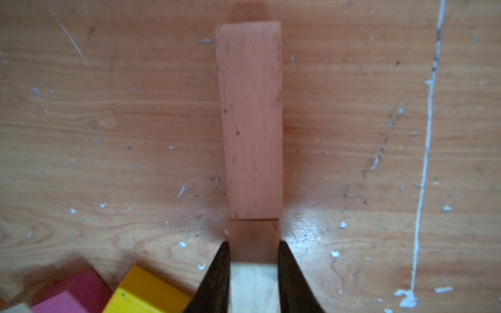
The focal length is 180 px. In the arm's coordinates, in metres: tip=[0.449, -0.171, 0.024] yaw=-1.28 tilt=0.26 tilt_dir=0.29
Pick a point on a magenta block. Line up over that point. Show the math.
Magenta block: pixel (82, 294)
Where the gripper would land: (253, 250)
Gap right in the image ≈ -0.097 m
Gap up in the image ≈ -0.025 m
Image right, in the arm's axes = (cos(yaw), sin(yaw)) = (cos(-1.28), sin(-1.28)) = (0.287, -0.958)
Image up, in the arm's axes = (-sin(yaw), cos(yaw)) = (0.958, 0.287)
Move = gap right × image right + gap up × image up = -0.097 × (0.287, -0.958) + (-0.025) × (0.958, 0.287) = (-0.052, 0.086) m
New position = tip + move = (0.449, -0.171) + (-0.052, 0.086) = (0.397, -0.085) m
Distance to move = √((-0.052)² + 0.086²) = 0.100 m
Lined up to begin with (within 0.02 m)? 0.100 ≥ 0.02, so no
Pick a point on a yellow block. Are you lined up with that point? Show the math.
Yellow block: pixel (143, 294)
Where the gripper would land: (253, 250)
Gap right in the image ≈ -0.061 m
Gap up in the image ≈ -0.023 m
Image right, in the arm's axes = (cos(yaw), sin(yaw)) = (cos(-1.28), sin(-1.28)) = (0.287, -0.958)
Image up, in the arm's axes = (-sin(yaw), cos(yaw)) = (0.958, 0.287)
Move = gap right × image right + gap up × image up = -0.061 × (0.287, -0.958) + (-0.023) × (0.958, 0.287) = (-0.040, 0.052) m
New position = tip + move = (0.449, -0.171) + (-0.040, 0.052) = (0.409, -0.119) m
Distance to move = √((-0.040)² + 0.052²) = 0.066 m
Lined up (within 0.02 m)? 0.066 ≥ 0.02, so no
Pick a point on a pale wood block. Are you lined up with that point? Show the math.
Pale wood block: pixel (246, 164)
Where the gripper would land: (253, 250)
Gap right in the image ≈ -0.003 m
Gap up in the image ≈ 0.049 m
Image right, in the arm's axes = (cos(yaw), sin(yaw)) = (cos(-1.28), sin(-1.28)) = (0.287, -0.958)
Image up, in the arm's axes = (-sin(yaw), cos(yaw)) = (0.958, 0.287)
Move = gap right × image right + gap up × image up = -0.003 × (0.287, -0.958) + 0.049 × (0.958, 0.287) = (0.046, 0.017) m
New position = tip + move = (0.449, -0.171) + (0.046, 0.017) = (0.495, -0.154) m
Distance to move = √(0.046² + 0.017²) = 0.049 m
Lined up (within 0.02 m)? 0.049 ≥ 0.02, so no
